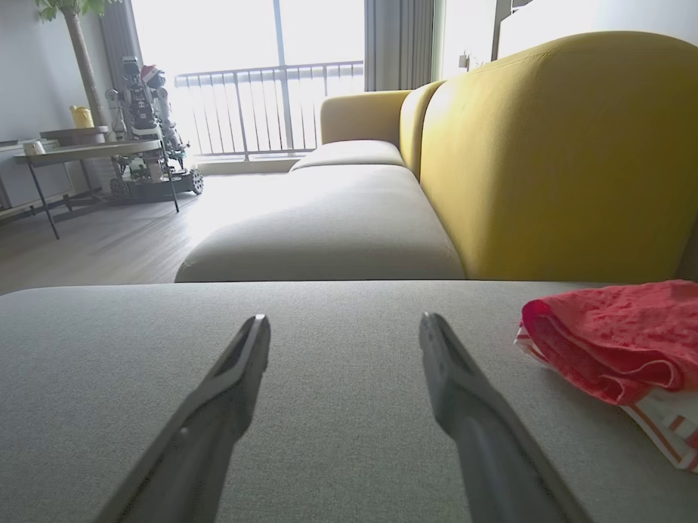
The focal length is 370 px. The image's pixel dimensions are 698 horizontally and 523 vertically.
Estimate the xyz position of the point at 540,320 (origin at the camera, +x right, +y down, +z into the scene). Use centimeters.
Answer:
(15.1, 4.7, 30.0)

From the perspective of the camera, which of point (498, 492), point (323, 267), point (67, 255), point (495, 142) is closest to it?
point (498, 492)

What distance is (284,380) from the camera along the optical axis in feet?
1.019

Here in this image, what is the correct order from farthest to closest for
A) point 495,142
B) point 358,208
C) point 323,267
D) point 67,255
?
point 67,255, point 358,208, point 323,267, point 495,142

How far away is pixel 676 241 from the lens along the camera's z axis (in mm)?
566

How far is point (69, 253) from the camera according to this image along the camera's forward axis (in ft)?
5.847

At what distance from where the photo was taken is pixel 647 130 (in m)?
0.517

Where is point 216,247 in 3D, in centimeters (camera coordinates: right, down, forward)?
(-26.4, -2.8, 74.2)

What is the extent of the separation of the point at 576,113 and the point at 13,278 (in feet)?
6.782

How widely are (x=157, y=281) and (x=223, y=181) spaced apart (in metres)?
1.926

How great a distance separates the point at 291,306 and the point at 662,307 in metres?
0.334

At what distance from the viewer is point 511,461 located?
0.230ft

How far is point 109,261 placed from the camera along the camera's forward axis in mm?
1650

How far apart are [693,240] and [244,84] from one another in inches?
142.76

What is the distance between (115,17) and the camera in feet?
10.388

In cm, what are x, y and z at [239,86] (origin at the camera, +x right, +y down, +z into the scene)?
(-102.3, -163.6, 346.3)

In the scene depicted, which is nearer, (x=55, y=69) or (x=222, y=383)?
(x=222, y=383)

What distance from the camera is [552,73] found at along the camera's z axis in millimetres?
524

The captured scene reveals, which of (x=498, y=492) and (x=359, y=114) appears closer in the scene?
(x=498, y=492)

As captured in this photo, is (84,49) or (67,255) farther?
(84,49)

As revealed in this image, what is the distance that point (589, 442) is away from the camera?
25.1 centimetres

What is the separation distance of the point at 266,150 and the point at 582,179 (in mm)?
3442

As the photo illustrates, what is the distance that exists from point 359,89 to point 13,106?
269.4cm
